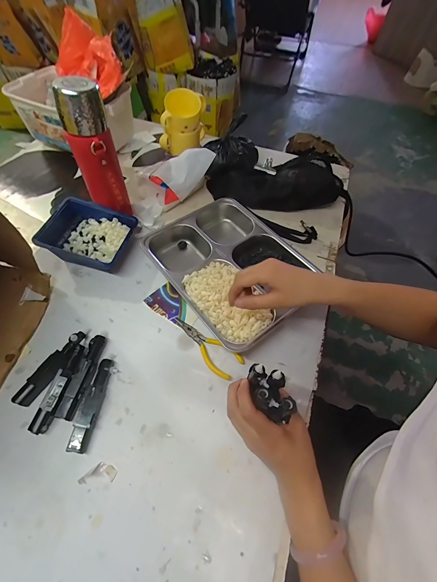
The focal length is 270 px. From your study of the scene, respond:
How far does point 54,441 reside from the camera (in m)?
0.350

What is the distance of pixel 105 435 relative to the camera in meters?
0.360

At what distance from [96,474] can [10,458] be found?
116 mm

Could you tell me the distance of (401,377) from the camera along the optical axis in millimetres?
1112

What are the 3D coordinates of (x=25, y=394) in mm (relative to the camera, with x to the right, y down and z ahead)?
(-262, 140, 360)

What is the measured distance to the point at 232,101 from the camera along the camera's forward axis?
5.253 ft

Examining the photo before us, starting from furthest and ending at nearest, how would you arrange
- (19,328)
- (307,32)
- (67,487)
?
1. (307,32)
2. (19,328)
3. (67,487)

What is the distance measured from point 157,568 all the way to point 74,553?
0.095 metres

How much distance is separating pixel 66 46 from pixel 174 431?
2.532 ft

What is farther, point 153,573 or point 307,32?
point 307,32

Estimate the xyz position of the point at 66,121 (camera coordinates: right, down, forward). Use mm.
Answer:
(-221, -246, 385)

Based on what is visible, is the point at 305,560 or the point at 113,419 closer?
the point at 305,560

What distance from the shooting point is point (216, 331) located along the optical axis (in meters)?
0.394

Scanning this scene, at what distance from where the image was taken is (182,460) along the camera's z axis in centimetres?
34.7

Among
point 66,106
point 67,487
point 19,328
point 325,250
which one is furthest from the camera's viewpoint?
point 325,250

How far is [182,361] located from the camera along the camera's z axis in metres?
0.409

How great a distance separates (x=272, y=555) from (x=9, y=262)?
570 mm

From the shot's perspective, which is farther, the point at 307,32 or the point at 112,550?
the point at 307,32

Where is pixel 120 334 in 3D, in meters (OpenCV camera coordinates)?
(-0.158, 0.071, 0.429)

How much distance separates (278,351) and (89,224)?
1.347 ft

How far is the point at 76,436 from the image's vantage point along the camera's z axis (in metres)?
0.346

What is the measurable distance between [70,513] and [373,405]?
1079mm

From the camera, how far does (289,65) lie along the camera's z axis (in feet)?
6.433
